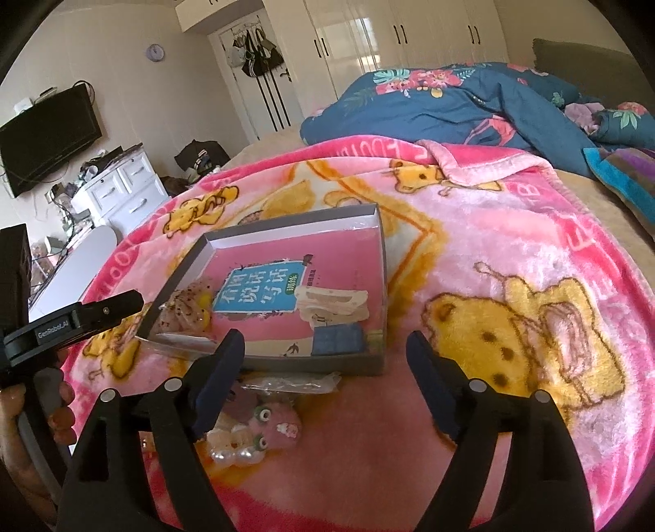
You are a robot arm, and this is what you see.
Which is farther out, the point at (425, 143) or the point at (332, 341)? point at (425, 143)
What's the range from the camera to the point at (220, 112) in cm? 247.0
Which one is more distant from the lens: the point at (114, 215) or the point at (207, 405)? point at (114, 215)
Camera-to-point at (166, 199) range in cm? 140.4
distance camera the point at (426, 119)
(in cm) 44.9
Give an estimate of the distance between the point at (114, 215) and the point at (425, 143). (in cm) 152.1
Calculate the distance from the point at (166, 199) to the point at (332, 341). (in cm) 169.8
